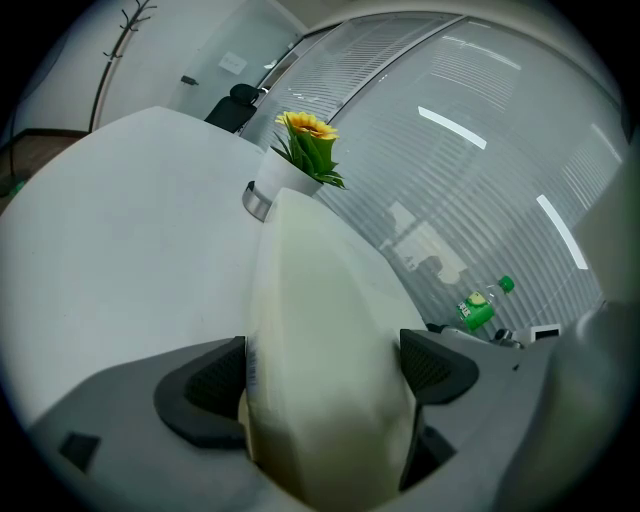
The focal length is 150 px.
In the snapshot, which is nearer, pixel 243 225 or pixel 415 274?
pixel 243 225

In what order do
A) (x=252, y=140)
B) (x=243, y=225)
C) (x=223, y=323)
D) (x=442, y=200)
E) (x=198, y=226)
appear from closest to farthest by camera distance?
(x=223, y=323) < (x=198, y=226) < (x=243, y=225) < (x=442, y=200) < (x=252, y=140)

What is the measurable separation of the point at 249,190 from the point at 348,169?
0.37 m

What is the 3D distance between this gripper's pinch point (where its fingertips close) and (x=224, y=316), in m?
0.09

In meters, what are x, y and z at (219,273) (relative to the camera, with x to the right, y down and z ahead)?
(-0.094, 0.015, 0.122)

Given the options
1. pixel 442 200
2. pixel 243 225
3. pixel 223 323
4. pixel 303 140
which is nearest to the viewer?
pixel 223 323

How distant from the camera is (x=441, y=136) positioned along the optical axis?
0.28m

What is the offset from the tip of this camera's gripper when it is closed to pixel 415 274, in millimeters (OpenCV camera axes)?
(225, -10, 231)

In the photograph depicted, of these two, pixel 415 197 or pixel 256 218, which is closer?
pixel 256 218

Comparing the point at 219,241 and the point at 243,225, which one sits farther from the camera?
the point at 243,225

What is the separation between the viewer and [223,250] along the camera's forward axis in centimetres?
14.1

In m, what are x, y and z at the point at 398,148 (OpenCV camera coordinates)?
(0.223, -0.320, 0.358)

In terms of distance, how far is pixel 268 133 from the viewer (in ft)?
2.39

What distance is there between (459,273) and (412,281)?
11.7 centimetres

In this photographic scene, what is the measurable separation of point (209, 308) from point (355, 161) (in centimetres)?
52.3

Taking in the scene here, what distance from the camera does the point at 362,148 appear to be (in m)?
0.42

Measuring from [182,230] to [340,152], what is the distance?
1.723 feet

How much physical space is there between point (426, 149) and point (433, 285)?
36.8 cm

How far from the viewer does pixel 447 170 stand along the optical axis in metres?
0.29

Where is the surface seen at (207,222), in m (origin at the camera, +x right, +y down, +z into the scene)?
(-0.134, -0.040, 0.148)

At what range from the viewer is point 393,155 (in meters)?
0.37

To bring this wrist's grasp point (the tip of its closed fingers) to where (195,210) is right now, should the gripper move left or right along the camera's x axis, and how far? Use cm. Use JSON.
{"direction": "left", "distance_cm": 16.0}

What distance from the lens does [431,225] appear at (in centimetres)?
32.1

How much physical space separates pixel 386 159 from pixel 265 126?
0.88 meters

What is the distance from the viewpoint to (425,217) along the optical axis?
0.33 m

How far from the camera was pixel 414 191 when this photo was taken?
0.34m
